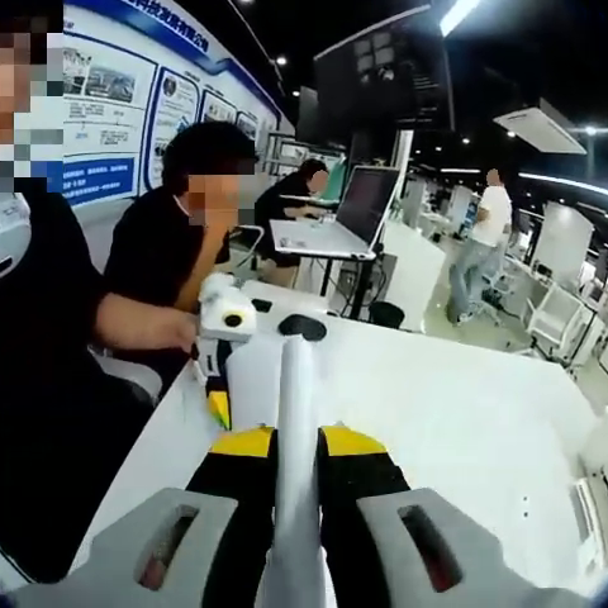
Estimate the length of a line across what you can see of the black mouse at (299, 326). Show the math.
Physical span ≈ 9.7 cm
Endpoints: (281, 322), (325, 332)
Span in pixels = √((325 - 281)² + (332 - 322)²) = 45 px
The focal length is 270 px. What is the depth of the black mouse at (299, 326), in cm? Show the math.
Depth = focal length · physical span / span in pixels = 270 · 9.7 / 45 = 58.2 cm
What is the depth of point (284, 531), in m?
0.07
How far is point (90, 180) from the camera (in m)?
1.09
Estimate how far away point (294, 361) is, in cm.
12.9
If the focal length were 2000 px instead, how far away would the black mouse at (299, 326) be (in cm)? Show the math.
Depth = focal length · physical span / span in pixels = 2000 · 9.7 / 45 = 431.1 cm
